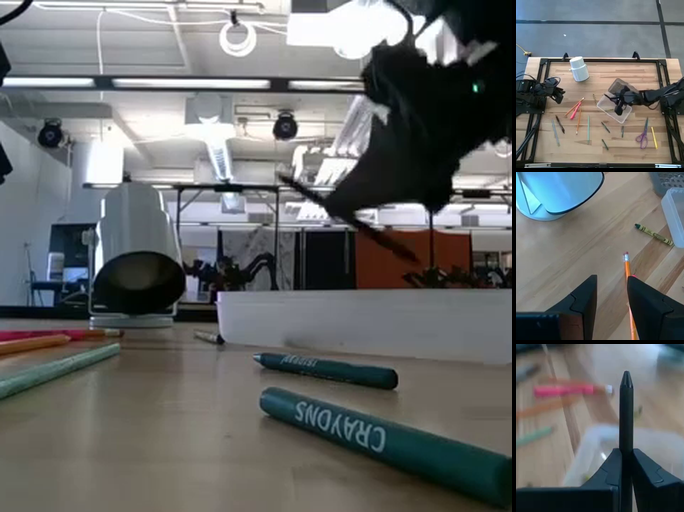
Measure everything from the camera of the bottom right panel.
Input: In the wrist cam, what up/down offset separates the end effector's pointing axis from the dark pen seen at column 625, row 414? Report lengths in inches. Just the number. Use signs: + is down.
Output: -1.2
